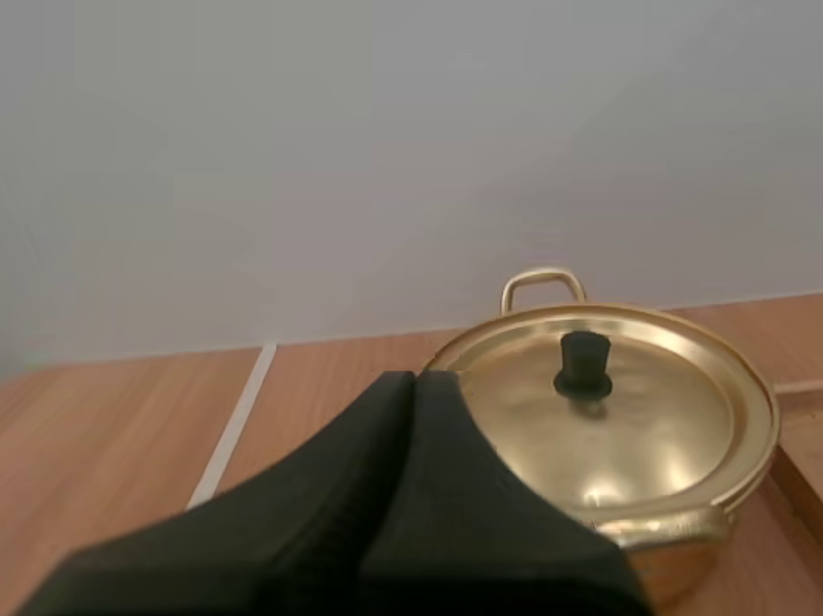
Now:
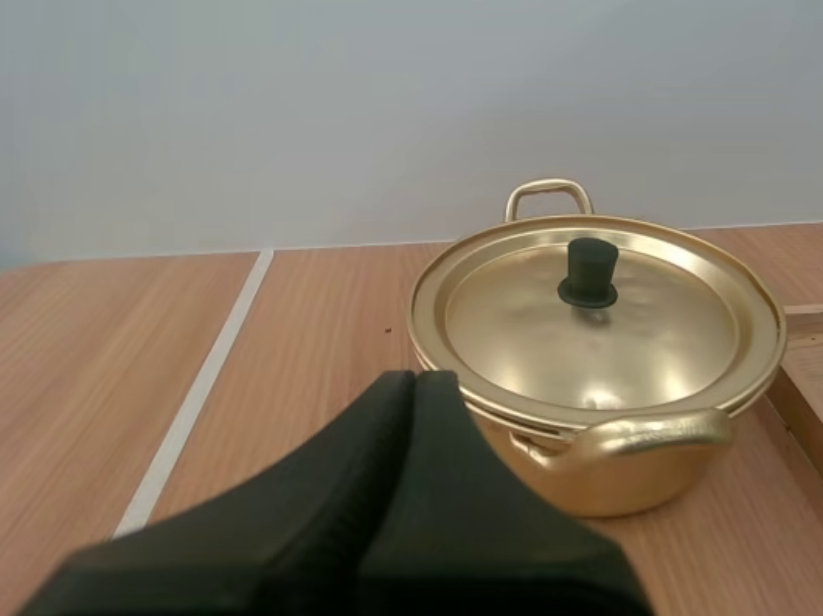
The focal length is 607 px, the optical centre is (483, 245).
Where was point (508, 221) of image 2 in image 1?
[504, 312]
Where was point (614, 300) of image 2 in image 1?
[609, 390]
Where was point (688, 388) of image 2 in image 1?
[687, 479]
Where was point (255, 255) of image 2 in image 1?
[257, 350]
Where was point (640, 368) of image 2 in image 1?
[638, 460]
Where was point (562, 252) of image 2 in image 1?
[557, 343]
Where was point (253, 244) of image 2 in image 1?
[256, 339]
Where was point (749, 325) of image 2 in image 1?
[743, 409]
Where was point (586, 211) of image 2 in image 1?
[579, 299]
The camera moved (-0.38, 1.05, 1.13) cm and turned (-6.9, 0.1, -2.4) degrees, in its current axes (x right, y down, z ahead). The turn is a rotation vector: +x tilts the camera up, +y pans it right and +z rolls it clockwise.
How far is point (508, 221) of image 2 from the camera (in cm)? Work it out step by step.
Match in image 1: (504, 312)
Lens distortion: small
With the camera's turn undone = (504, 312) rotated by (6.9, -0.1, 2.4) degrees = (502, 239)
Shift in y = 239 − 221 = 18 px
Pixels from centre = 239 − 245 = -6 px
Depth = (focal length × move down − pixels from centre × move ahead) ÷ shift = (607 × 1.05 − (-6) × 1.13) ÷ 18 = (637.35 − (-6.78)) ÷ 18 = 644.13 ÷ 18 = 35.8 cm
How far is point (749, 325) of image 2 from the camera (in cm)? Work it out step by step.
Match in image 1: (743, 409)
Lens distortion: small
With the camera's turn undone = (743, 409) rotated by (6.9, -0.1, 2.4) degrees = (730, 343)
Shift in x = 730 − 749 = -19 px
Pixels from centre = 730 − 483 = 247 px
Depth = (focal length × move right − pixels from centre × move ahead) ÷ shift = (607 × (-0.38) − 247 × 1.13) ÷ (-19) = (-230.66 − 279.11) ÷ (-19) = -509.77 ÷ (-19) = 26.8 cm
